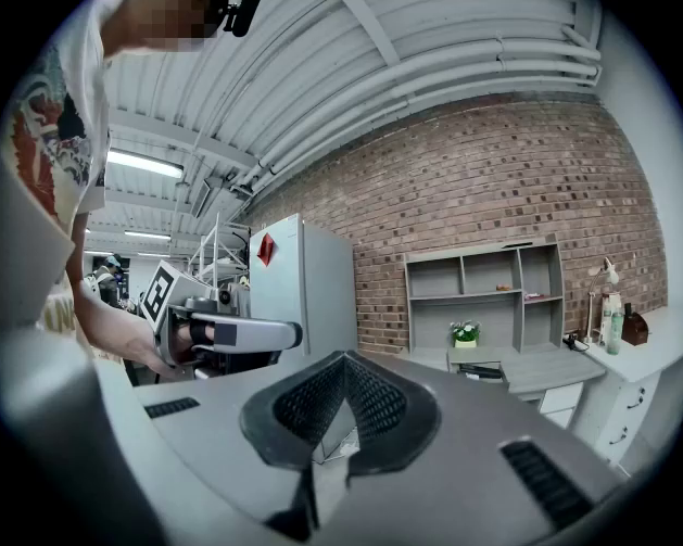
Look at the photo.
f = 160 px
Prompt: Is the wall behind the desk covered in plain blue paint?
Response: No, the wall behind the desk is brick.

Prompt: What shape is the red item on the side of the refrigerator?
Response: It is roughly diamond-shaped.

Prompt: Which one is less deep in the scene, pixel (x=485, y=220) or pixel (x=225, y=195)?
Response: pixel (x=485, y=220)

Prompt: Is the point near (x=483, y=373) less than 270 mm away from where the picture was taken?
Response: nope

Prompt: Estimate the distance between the camera and pixel (x=403, y=299). [millimeters]
Response: 1063

Prompt: How far is pixel (x=205, y=288) from me, looking through this camera? [millimeters]
Response: 171

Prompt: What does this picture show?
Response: A wide-angle view past a gripper shows a room with a brick wall, a grey desk with shelves, a refrigerator, and a person on the left holding a device with a black-and-white marker on it.

